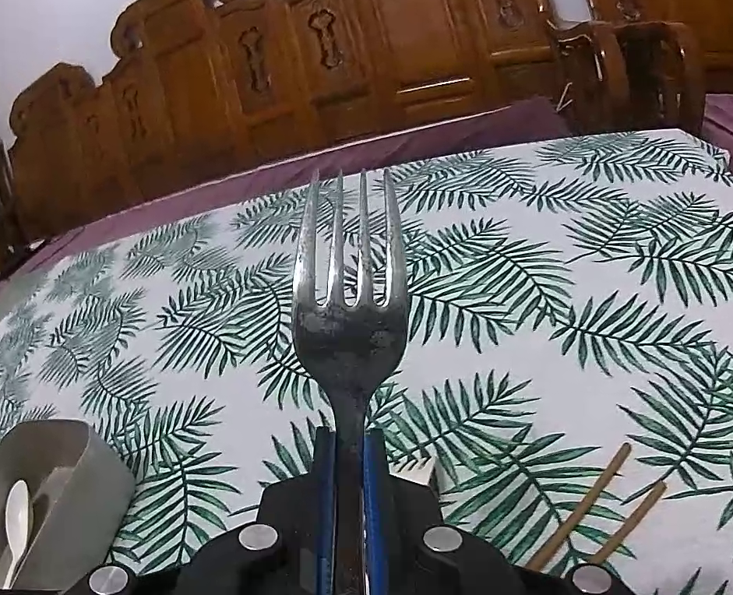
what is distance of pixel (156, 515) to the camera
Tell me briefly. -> It's about 0.263m away.
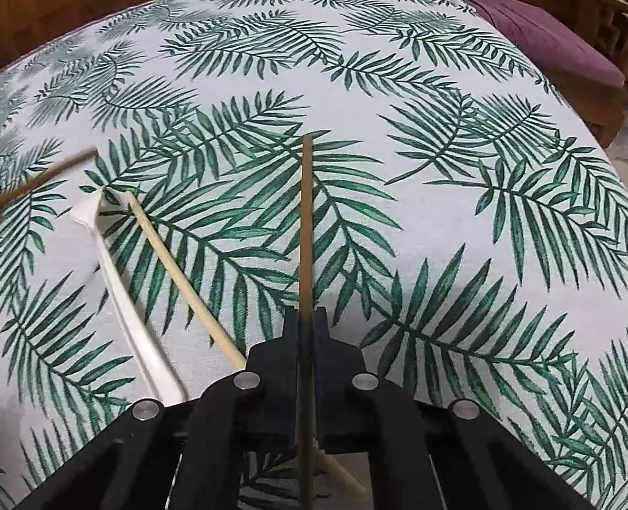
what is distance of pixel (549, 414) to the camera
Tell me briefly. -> It's about 0.105m away.
